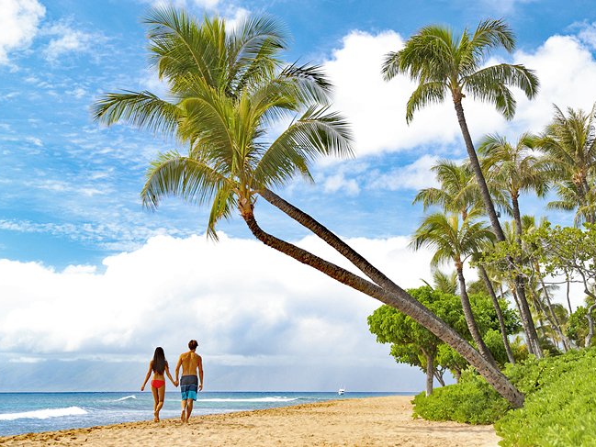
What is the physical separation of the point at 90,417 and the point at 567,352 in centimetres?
3503

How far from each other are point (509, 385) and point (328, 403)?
84.7ft

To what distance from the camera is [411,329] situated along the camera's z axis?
2521cm

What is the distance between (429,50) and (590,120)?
10.6 m

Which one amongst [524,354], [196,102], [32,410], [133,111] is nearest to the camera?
[196,102]

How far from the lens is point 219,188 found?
38.5ft

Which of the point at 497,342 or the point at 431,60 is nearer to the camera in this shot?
the point at 431,60

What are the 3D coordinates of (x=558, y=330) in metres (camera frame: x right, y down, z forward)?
(9.56, 3.94, 19.19)

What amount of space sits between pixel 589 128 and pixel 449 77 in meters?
9.82

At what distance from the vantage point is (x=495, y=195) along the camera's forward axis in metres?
27.3

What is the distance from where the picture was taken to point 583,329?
31.6 m

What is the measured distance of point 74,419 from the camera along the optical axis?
37.1 metres

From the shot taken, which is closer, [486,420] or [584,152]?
[486,420]

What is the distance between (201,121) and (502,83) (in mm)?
12743

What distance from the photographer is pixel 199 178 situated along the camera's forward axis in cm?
1184

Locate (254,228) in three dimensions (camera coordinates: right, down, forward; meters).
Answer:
(-0.88, 0.09, 10.84)

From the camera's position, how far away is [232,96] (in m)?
14.1

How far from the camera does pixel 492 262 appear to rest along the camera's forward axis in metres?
19.4

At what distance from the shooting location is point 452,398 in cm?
1351

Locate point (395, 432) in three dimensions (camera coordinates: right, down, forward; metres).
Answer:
(2.16, 4.66, 11.73)

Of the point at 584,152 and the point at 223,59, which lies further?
the point at 584,152

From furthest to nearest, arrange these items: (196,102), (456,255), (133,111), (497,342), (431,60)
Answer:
(497,342) > (456,255) > (431,60) > (133,111) > (196,102)

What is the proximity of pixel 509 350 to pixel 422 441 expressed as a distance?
17.4 meters
